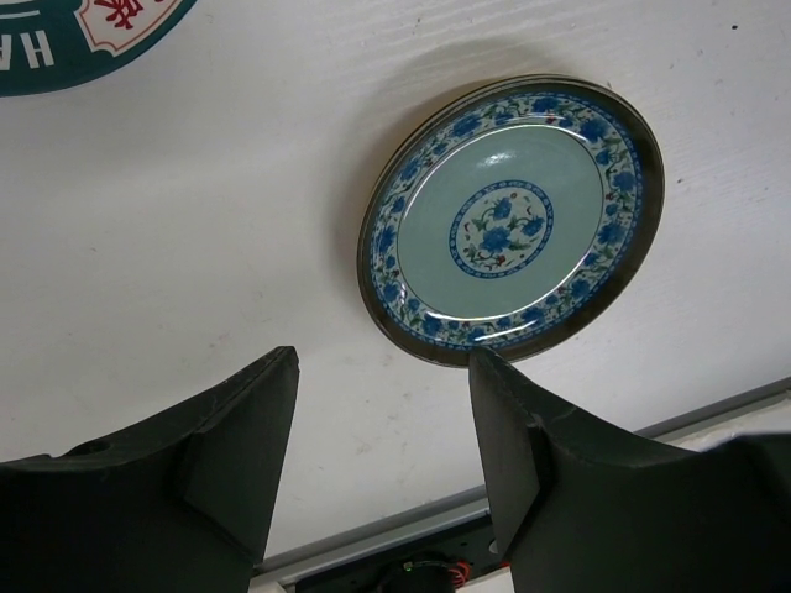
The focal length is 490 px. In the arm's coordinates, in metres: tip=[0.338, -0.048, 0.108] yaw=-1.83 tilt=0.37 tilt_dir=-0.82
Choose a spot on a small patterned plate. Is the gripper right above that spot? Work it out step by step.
Small patterned plate: pixel (512, 221)
Going straight down, the gripper lands at: (345, 230)
Offset right in the image ≈ 0.080 m
Offset up in the image ≈ 0.000 m
Image right, in the arm's axes = (cos(yaw), sin(yaw)) = (cos(-1.83), sin(-1.83)) = (-0.256, -0.967)
Image up, in the arm's axes = (-sin(yaw), cos(yaw)) = (0.967, -0.256)
Move = offset right * image right + offset up * image up = 0.080 * (-0.256, -0.967) + 0.000 * (0.967, -0.256) = (-0.020, -0.077) m
Goal = tip + move = (0.338, -0.048) + (-0.020, -0.077) = (0.318, -0.125) m
Length of the move = sqrt((-0.020)^2 + (-0.077)^2) = 0.080 m
Lined up (within 0.02 m)? 0.080 >= 0.02, so no
